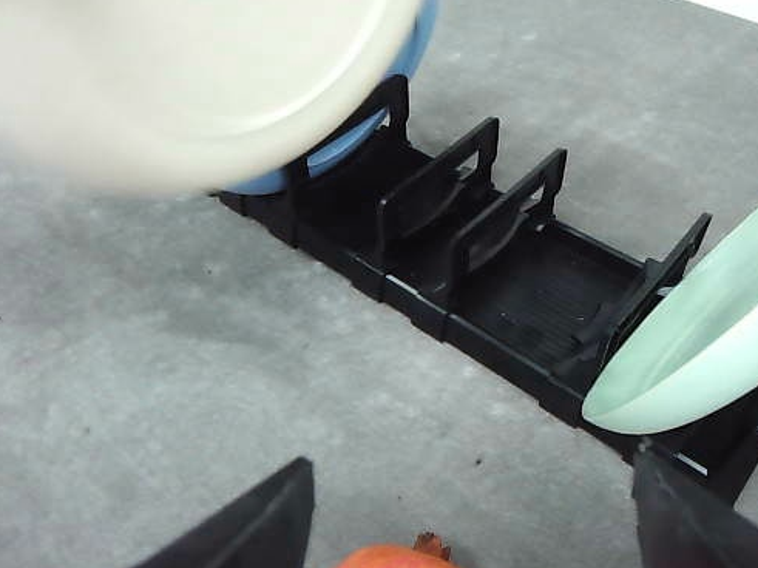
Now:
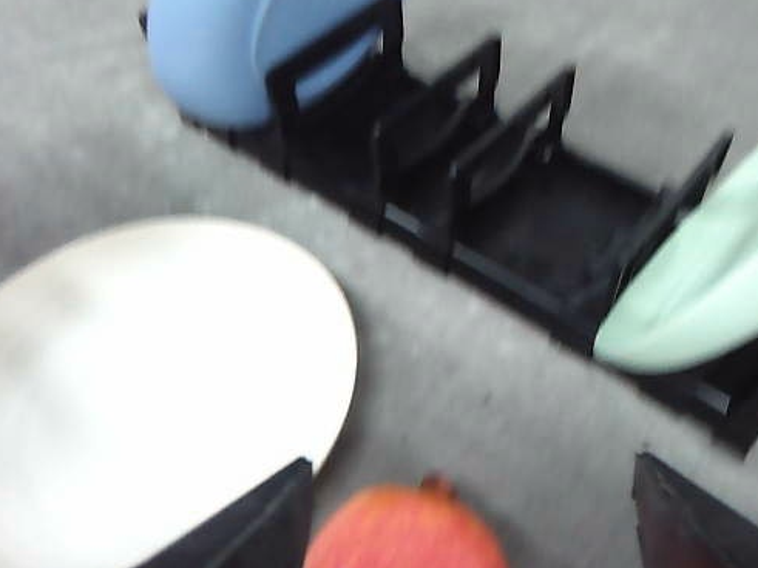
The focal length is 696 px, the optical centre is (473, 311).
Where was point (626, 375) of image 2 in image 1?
[612, 437]
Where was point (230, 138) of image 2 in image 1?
[242, 202]
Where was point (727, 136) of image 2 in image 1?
[706, 219]
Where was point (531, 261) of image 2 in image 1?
[523, 328]
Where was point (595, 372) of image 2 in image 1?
[582, 434]
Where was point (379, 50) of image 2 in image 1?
[384, 125]
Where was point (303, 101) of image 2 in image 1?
[313, 170]
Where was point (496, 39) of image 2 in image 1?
[495, 122]
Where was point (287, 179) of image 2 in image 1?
[294, 243]
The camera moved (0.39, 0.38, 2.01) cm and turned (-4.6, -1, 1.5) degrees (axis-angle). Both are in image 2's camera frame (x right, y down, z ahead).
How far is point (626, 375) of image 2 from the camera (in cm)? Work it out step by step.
Match in image 1: (612, 437)
Lens distortion: small
Without the rotation = (612, 437) rotated by (4.6, 1, -1.5) degrees = (626, 377)
Parallax in y = 377 - 375 = 2 px, too small to triangulate
Depth: about 34.0 cm
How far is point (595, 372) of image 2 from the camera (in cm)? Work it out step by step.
Match in image 1: (582, 434)
Lens distortion: small
Without the rotation = (582, 434) rotated by (4.6, 1, -1.5) degrees = (596, 374)
Parallax in y = 374 - 372 = 2 px, too small to triangulate
Depth: about 34.8 cm
